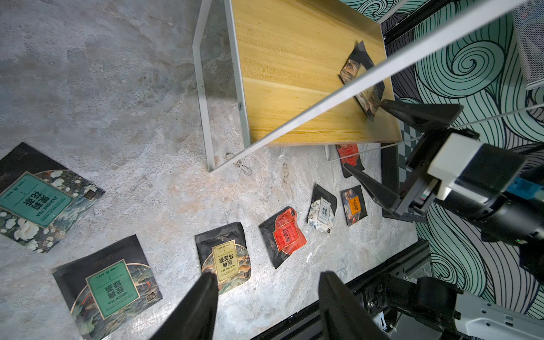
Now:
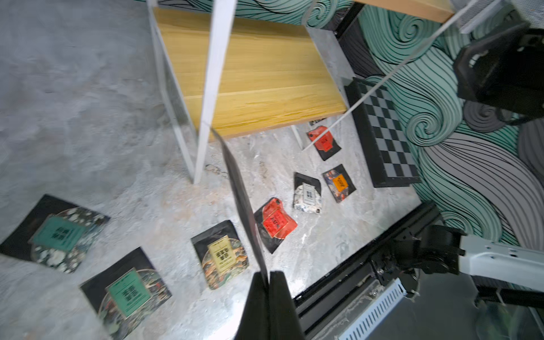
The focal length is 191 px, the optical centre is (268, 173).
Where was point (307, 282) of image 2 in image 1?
[302, 304]
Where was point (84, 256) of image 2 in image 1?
[63, 234]
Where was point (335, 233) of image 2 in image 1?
[339, 257]
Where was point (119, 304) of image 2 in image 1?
[100, 301]
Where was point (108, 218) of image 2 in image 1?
[101, 192]
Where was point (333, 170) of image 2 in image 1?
[351, 190]
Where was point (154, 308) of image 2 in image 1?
[140, 310]
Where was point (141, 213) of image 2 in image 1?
[143, 194]
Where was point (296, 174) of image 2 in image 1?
[316, 186]
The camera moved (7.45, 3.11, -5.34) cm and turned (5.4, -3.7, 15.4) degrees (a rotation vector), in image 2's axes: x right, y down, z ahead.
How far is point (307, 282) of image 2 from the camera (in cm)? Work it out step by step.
In image 1: (302, 304)
Lens distortion: small, but non-square pixels can throw off triangulation
Depth ~ 39.5 cm
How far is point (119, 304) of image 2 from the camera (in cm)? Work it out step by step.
In image 1: (100, 301)
Lens distortion: small, but non-square pixels can throw off triangulation
Depth ~ 27.0 cm
